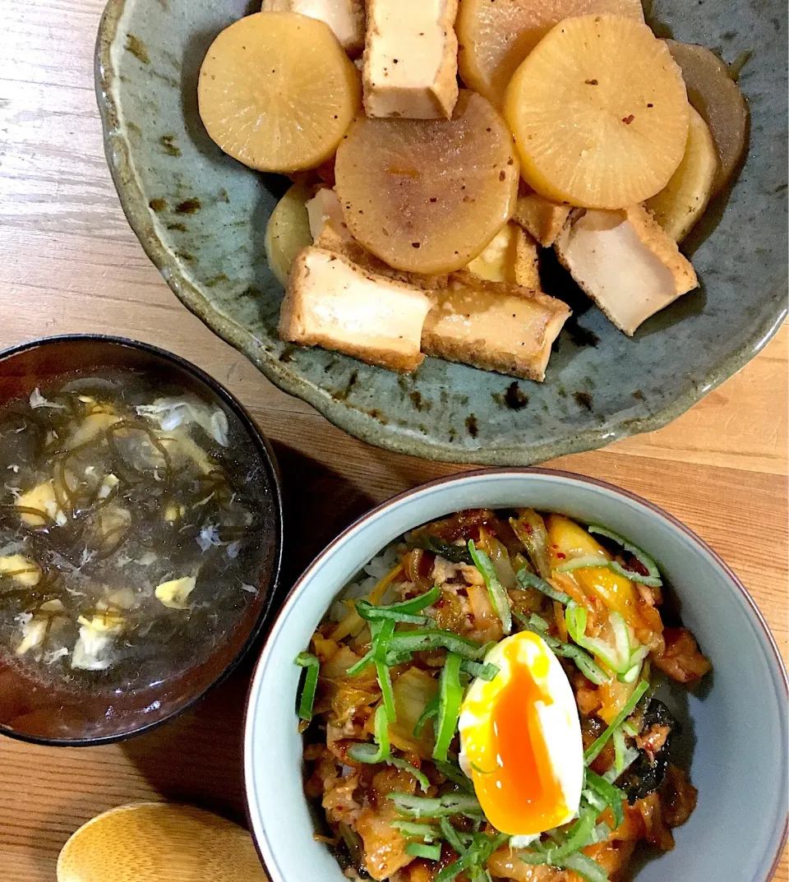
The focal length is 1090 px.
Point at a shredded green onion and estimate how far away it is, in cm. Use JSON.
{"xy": [448, 705], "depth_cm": 29.9}
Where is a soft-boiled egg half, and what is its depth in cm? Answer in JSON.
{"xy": [523, 738], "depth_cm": 29.5}
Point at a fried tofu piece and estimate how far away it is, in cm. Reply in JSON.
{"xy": [353, 311], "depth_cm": 31.0}
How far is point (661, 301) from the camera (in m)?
0.315
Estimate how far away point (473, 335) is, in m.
0.316
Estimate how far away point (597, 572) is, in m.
0.318
